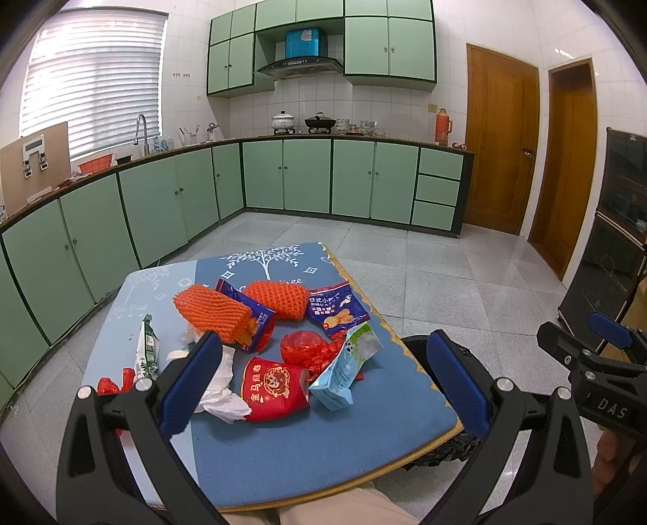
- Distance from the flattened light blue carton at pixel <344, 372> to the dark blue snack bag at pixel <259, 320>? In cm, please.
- 14.8cm
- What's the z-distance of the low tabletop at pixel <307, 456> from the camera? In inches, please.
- 8.5in
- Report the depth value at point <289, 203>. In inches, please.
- 92.1in
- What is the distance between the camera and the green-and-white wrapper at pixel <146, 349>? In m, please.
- 0.287m
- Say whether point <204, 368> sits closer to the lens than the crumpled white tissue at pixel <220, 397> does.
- Yes
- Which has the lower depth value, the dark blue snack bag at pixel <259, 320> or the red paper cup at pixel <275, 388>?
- The red paper cup
